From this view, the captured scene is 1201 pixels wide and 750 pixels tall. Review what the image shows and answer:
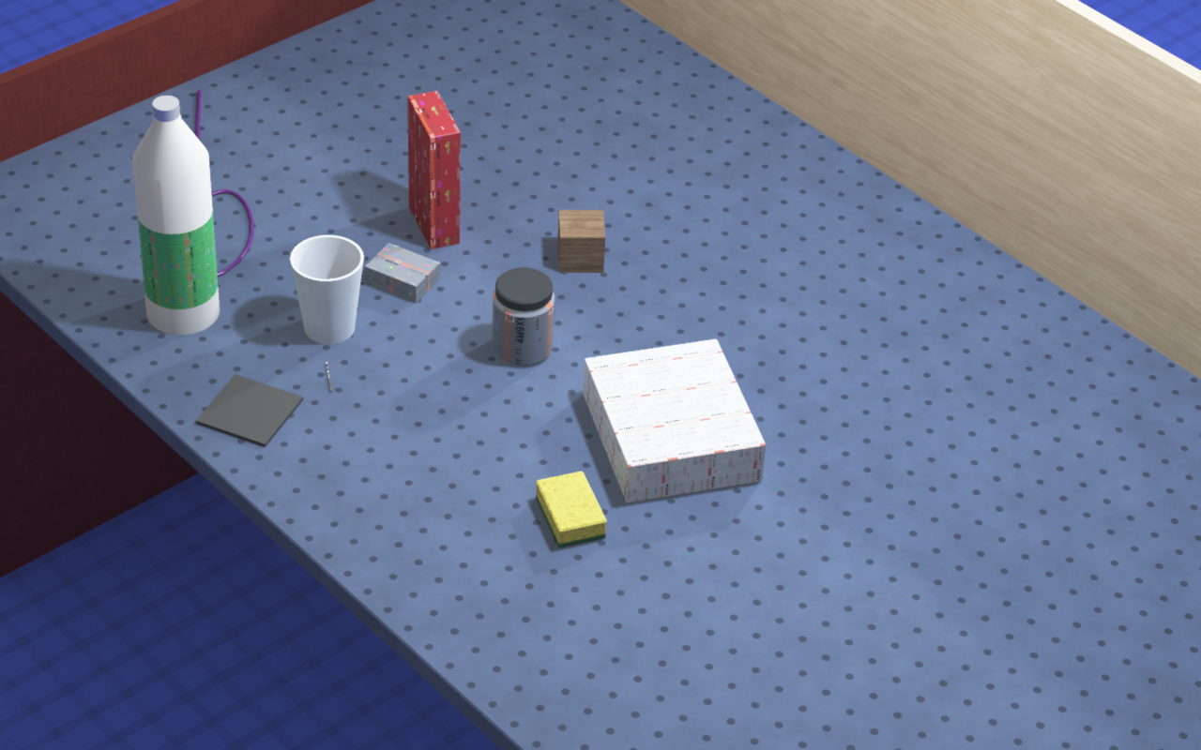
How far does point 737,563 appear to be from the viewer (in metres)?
2.931

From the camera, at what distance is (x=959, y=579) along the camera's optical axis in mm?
2926

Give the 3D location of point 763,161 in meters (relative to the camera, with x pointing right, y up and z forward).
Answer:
(0.216, 0.283, 3.497)

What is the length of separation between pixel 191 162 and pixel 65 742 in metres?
0.986

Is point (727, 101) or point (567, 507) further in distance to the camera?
point (727, 101)

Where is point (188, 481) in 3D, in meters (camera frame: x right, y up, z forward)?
(-0.628, -0.162, 4.019)

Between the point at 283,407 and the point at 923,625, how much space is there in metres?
0.790

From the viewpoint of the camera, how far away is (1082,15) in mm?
3092

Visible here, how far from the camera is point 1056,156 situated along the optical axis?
3.226m

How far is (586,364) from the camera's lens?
3.089 metres

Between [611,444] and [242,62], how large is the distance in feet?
3.052

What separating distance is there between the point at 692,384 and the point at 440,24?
881 millimetres

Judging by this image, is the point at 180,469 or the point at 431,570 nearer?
the point at 431,570

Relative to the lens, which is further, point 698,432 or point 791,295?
point 791,295

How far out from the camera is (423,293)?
325.6cm

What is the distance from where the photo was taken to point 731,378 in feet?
10.100

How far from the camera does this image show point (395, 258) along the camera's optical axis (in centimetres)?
326.9

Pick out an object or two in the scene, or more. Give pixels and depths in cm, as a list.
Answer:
- box [402,272]: 324.9 cm
- sponge [570,509]: 294.4 cm
